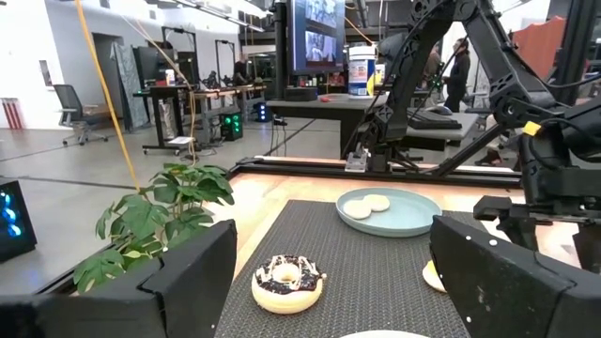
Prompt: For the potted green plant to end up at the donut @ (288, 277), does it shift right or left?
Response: right

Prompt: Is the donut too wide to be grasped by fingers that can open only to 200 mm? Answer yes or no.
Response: no

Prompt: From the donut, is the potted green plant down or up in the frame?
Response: up

